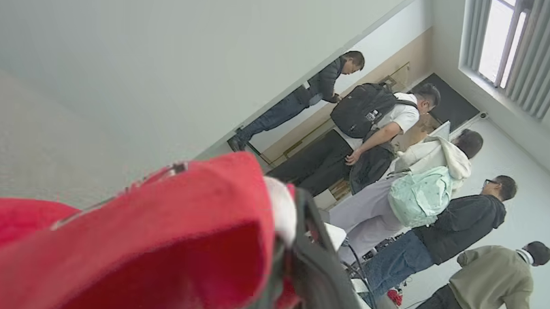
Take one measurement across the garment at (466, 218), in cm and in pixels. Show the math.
Actual span ≈ 50.9 cm
Edge pixels: (426, 247), (497, 198)
Span in pixels = √((497 - 426)² + (247 - 198)²) = 86 px
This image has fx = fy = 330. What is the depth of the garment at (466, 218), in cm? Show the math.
Depth = focal length · actual span / span in pixels = 330 · 50.9 / 86 = 195.3 cm
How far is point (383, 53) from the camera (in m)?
3.115
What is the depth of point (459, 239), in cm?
205.9
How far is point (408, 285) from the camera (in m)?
2.801
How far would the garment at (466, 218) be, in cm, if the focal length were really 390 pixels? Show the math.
Depth = focal length · actual span / span in pixels = 390 · 50.9 / 86 = 230.8 cm
